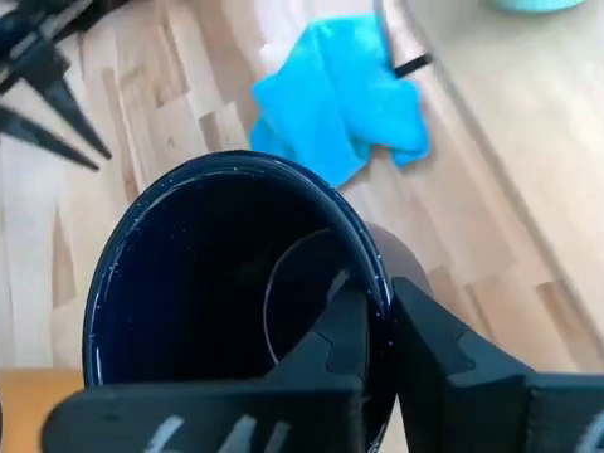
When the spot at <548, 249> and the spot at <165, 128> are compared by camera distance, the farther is the spot at <165, 128>.
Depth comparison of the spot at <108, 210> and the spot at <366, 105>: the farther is the spot at <108, 210>.
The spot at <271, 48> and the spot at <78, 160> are 24 cm apart.
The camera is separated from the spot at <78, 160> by 31 cm.
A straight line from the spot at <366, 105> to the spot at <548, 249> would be 19 cm long.
